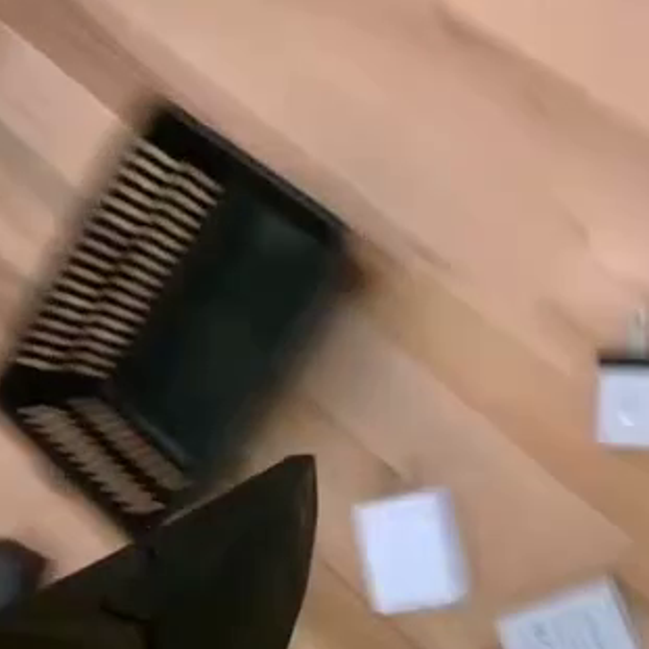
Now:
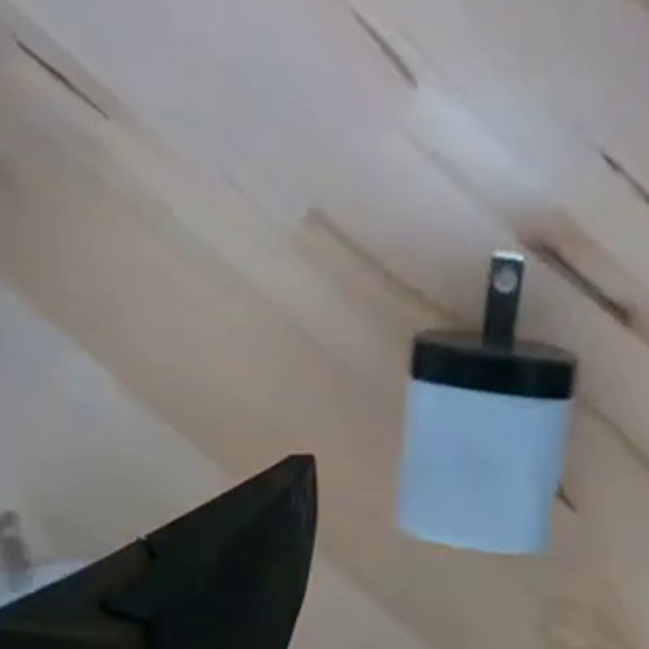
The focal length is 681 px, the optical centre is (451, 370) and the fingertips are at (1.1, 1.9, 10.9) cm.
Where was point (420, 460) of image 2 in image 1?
[603, 407]
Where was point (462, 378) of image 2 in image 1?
[619, 365]
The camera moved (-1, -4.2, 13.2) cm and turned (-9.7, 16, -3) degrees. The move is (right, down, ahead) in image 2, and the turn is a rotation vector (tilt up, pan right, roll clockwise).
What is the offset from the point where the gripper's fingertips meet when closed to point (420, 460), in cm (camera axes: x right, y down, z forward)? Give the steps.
Match in image 1: (603, 407)
Lens distortion: small
With the camera's turn undone = (603, 407) rotated by (9.7, -16, 3) degrees = (411, 294)
Disparity in y = 294 − 460 = -166 px
Pixels from centre = 294 − 370 = -76 px
Depth = (focal length × move down − pixels from centre × move ahead) ÷ disparity = (681 × (-4.2) − (-76) × 13.2) ÷ (-166) = (-2860.2 − (-1003.2)) ÷ (-166) = -1857 ÷ (-166) = 11.2 cm
Right of the camera = (x − centre x) × depth ÷ focal length = (420 − 451) × 11.2 ÷ 681 = -0.5 cm
Down from the camera = (y − centre y) × depth ÷ focal length = (460 − 370) × 11.2 ÷ 681 = 1.5 cm
From the fingertips = (right, down, depth) − fingertips = (-0.5, 1.5, 11.2) − (1.1, 1.9, 10.9) = (-1.6, -0.4, 0.3) cm
Between the fingers? yes
